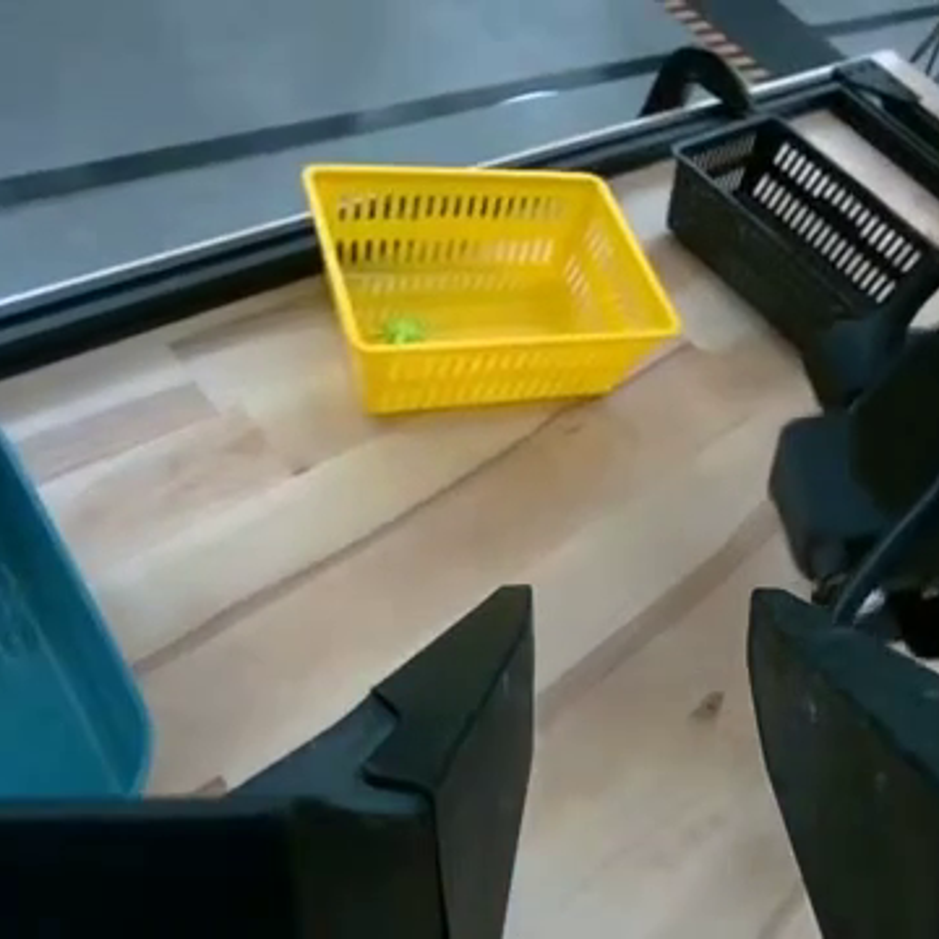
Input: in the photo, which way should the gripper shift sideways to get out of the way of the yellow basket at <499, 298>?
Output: Right
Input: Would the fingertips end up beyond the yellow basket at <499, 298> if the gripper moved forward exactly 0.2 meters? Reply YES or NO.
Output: NO
